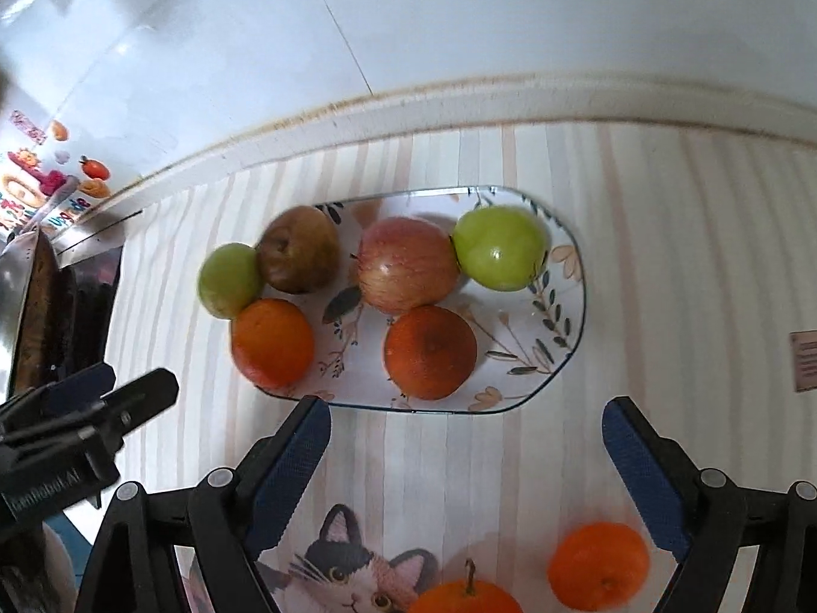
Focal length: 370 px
Input: Given the dark orange at column 429, row 347 and the oval patterned plate, return the one farther from the camera.
Output: The oval patterned plate
Input: Please compute the straight-line distance between the bright orange at column 599, row 567 and the oval patterned plate at column 529, row 330.
Output: Around 160 millimeters
Input: Would a 40 millimeters slot accommodate the dark orange at column 429, row 347 widthwise? Answer yes or no.
Output: No
Input: distance camera the bright orange at column 599, row 567
Output: Around 159 millimeters
